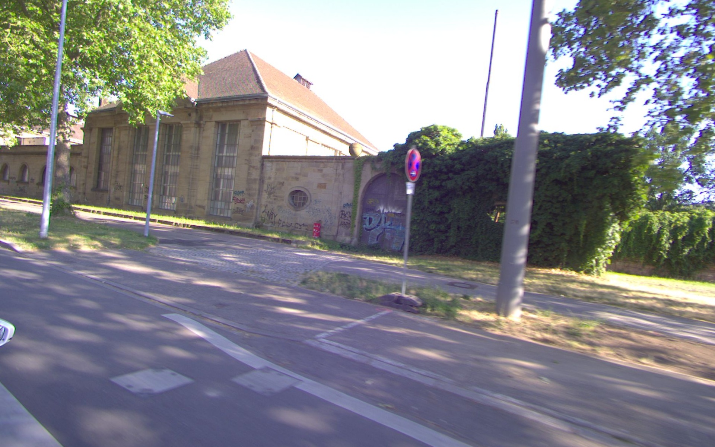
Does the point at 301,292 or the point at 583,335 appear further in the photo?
the point at 301,292

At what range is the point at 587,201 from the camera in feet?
45.8

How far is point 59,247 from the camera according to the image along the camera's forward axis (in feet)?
34.3

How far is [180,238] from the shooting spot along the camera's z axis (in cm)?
1609

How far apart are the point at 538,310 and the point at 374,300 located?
331cm

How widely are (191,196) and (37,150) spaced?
2584 cm

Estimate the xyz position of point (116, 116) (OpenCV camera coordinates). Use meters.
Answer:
(-19.82, -9.21, 29.98)

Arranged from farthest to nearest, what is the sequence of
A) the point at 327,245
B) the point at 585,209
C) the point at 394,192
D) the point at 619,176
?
1. the point at 394,192
2. the point at 327,245
3. the point at 585,209
4. the point at 619,176

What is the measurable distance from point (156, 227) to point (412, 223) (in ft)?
47.8

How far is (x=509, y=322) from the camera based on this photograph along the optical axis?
658cm

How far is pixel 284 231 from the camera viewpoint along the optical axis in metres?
22.0

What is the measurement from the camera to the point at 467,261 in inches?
636

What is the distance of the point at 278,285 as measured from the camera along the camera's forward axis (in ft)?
26.9

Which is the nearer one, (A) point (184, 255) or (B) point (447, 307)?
(B) point (447, 307)

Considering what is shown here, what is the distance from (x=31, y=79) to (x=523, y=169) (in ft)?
51.7

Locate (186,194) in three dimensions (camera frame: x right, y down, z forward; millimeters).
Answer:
(-12237, -2689, 26031)

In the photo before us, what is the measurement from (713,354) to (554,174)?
30.7 ft

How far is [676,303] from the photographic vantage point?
10.3 meters

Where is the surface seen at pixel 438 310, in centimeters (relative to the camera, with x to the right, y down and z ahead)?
(146, 137, 680)

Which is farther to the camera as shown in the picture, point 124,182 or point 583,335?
point 124,182

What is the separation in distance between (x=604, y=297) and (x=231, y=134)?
2273 centimetres

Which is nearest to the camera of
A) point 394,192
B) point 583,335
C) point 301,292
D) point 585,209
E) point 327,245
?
point 583,335

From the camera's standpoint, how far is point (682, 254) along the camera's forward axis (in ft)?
74.8
